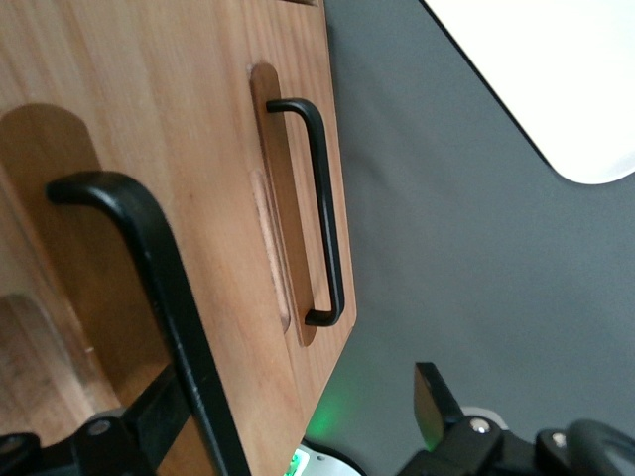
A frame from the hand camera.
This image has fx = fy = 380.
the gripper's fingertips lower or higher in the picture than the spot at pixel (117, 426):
Higher.
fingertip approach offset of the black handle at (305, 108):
0.090 meters.
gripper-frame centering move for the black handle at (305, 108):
Left by 0.001 meters; up by 0.121 meters.
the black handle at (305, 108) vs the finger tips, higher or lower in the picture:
Higher.
